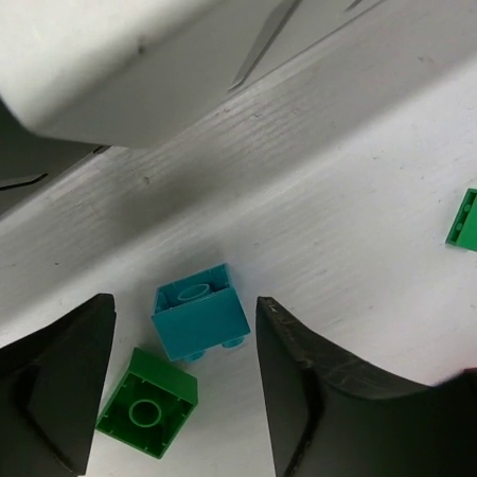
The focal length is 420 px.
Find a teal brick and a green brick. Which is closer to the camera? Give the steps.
Teal brick: at (200, 312), depth ≈ 14.7 cm
Green brick: at (147, 403), depth ≈ 17.4 cm
Depths: 14.7 < 17.4
Closer: teal brick
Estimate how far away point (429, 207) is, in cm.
17.0
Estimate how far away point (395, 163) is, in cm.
16.6
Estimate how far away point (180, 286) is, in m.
0.173
